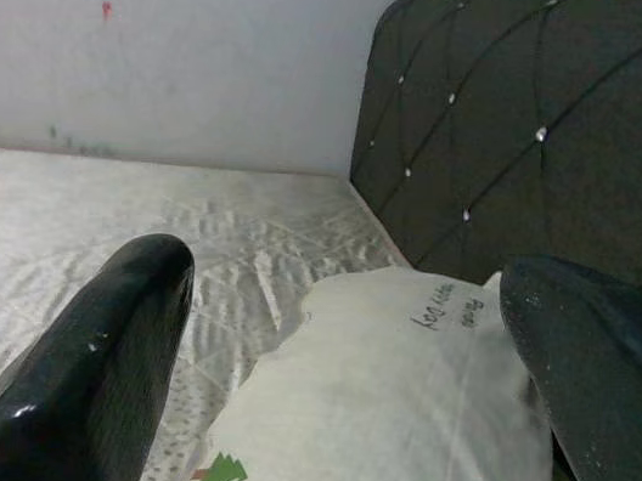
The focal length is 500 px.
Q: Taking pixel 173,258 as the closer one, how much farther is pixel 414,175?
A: 36.3 in.
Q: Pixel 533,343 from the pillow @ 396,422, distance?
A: 13.3 in.
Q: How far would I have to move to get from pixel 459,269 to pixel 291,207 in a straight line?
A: 19.4 in.
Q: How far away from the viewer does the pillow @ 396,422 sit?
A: 15.9 in.
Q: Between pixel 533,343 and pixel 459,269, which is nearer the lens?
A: Pixel 533,343.
